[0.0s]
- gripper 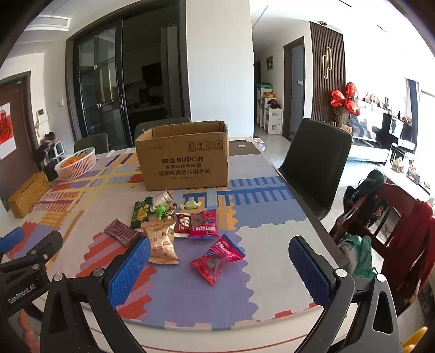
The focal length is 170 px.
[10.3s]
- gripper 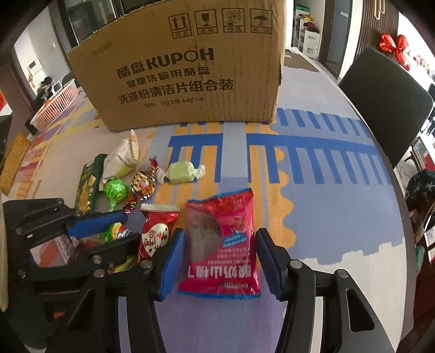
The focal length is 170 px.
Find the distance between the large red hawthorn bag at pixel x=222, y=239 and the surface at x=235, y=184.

About 5.5 cm

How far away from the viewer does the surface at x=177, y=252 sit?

About 9.8 cm

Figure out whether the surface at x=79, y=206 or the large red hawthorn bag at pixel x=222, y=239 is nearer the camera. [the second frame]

The large red hawthorn bag at pixel x=222, y=239

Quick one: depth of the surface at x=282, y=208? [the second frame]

About 13.5 cm

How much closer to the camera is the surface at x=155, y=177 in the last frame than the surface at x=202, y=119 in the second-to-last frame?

134.1 cm

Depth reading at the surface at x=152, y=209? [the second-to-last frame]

About 36.8 cm

